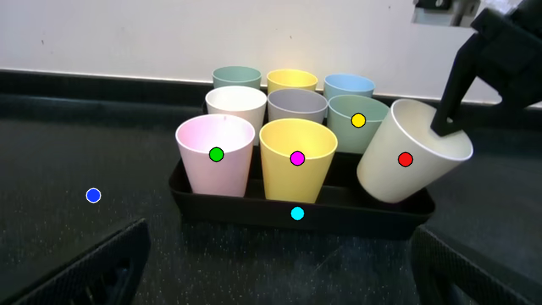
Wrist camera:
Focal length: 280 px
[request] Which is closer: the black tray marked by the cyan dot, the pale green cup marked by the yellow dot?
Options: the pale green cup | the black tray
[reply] the black tray
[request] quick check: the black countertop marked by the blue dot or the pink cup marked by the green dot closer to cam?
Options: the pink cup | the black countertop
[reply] the pink cup
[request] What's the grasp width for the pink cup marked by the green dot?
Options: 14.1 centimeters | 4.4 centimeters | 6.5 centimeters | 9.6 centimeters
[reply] 6.5 centimeters
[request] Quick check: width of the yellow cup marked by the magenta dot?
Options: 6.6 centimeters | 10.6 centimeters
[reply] 6.6 centimeters
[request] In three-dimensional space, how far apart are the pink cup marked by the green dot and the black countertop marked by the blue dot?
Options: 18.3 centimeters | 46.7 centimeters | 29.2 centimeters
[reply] 18.3 centimeters
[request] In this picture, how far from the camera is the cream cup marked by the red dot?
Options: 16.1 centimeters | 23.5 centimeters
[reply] 23.5 centimeters
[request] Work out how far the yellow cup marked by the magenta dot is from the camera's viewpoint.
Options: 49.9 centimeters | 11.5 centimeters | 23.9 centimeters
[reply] 23.9 centimeters
